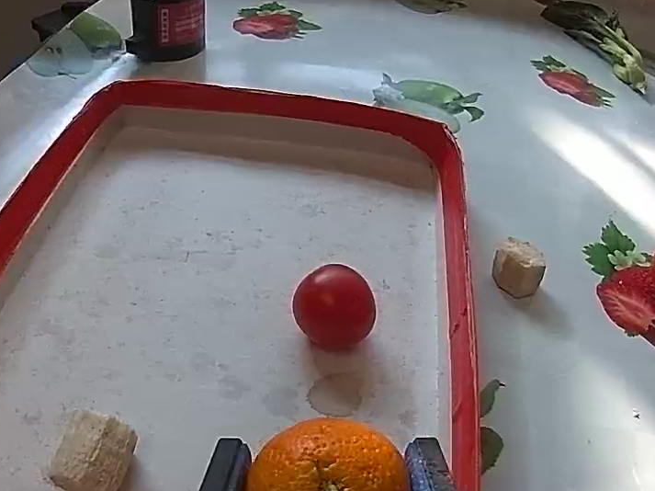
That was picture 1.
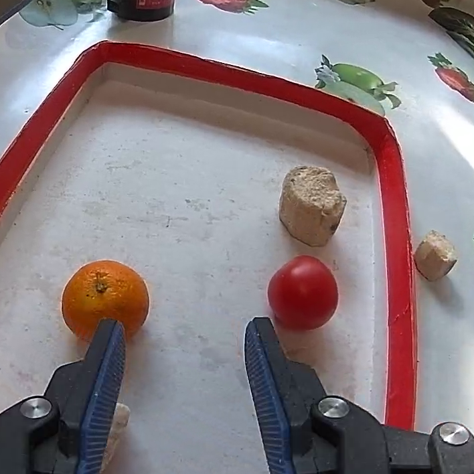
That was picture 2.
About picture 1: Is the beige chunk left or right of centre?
left
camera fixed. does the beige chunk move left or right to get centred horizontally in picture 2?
left
